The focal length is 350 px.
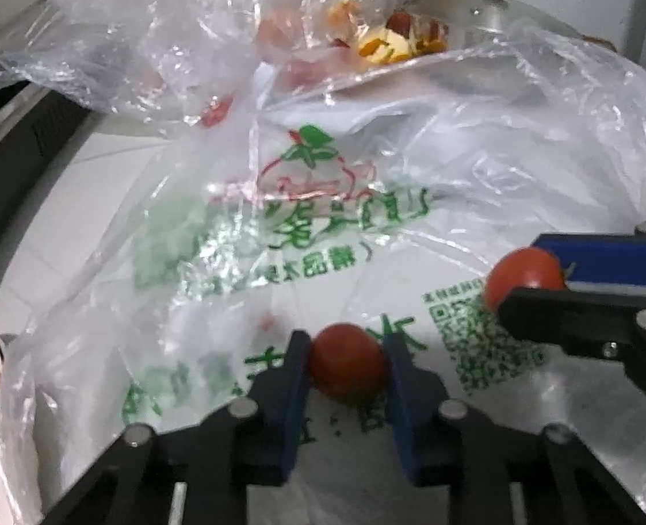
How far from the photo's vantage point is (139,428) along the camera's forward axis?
6.8 cm

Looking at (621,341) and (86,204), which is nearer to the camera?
(621,341)

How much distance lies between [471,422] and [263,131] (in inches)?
5.99

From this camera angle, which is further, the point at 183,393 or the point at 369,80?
the point at 369,80

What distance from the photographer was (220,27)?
0.198 m

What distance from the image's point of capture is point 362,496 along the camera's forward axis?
9.9 cm

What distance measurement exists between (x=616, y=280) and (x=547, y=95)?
0.083 m

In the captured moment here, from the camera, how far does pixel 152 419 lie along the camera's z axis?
12.1cm

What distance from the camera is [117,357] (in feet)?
0.437

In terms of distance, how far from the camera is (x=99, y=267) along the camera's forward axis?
0.144 meters

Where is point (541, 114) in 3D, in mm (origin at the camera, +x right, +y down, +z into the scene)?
(94, -64, 122)

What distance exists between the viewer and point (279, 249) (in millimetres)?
170

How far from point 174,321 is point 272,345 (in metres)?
0.048

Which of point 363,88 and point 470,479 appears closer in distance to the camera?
point 470,479

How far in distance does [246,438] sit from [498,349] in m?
0.102

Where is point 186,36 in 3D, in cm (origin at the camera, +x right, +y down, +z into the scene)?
(-9.9, -15.8, 19.8)

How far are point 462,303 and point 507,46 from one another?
0.383 ft

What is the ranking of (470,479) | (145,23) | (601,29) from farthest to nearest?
1. (601,29)
2. (145,23)
3. (470,479)

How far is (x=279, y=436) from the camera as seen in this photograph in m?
0.073

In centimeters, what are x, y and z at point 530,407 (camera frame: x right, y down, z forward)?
(7.7, 5.6, 10.8)

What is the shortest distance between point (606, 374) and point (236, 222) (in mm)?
184

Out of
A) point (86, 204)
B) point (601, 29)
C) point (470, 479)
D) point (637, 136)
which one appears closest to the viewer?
point (470, 479)

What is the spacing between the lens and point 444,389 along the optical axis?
0.285 ft
